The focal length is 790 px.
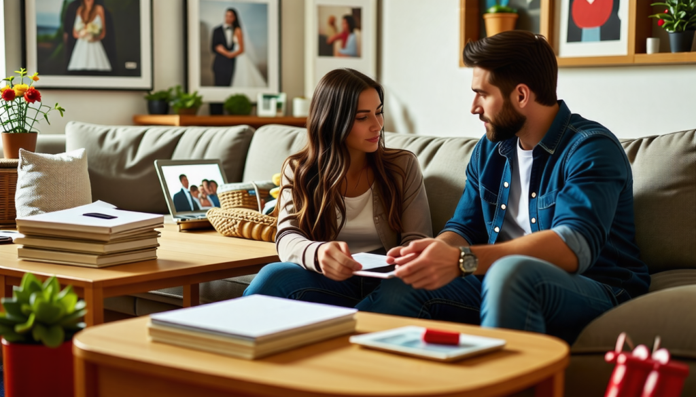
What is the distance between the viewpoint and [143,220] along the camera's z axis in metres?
2.07

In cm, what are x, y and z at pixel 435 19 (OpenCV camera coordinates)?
(52, -107, 472)

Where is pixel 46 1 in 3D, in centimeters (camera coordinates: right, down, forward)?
(-159, -104, 418)

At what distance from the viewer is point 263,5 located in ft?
16.1

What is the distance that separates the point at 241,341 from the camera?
1193 mm

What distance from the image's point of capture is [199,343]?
124 centimetres

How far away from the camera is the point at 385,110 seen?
5.08 meters

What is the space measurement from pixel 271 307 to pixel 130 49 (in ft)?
11.4

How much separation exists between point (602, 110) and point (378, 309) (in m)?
2.68

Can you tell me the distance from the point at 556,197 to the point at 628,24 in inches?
91.8

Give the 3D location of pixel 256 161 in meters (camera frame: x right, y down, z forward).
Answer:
(-0.36, -0.14, 3.11)

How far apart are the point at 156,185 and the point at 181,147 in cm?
19

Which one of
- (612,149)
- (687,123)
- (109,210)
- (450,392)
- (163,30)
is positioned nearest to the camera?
(450,392)

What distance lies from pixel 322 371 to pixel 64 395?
0.63 metres

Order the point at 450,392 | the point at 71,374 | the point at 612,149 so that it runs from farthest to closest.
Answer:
1. the point at 612,149
2. the point at 71,374
3. the point at 450,392

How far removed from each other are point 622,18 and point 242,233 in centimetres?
236

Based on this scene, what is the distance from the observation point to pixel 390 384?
1059 mm

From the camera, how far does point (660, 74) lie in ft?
12.5

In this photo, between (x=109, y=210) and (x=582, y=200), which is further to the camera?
(x=109, y=210)

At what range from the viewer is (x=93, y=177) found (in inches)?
129

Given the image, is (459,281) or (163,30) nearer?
(459,281)

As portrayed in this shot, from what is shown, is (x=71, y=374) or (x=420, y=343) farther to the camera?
(x=71, y=374)

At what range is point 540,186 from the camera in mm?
1888
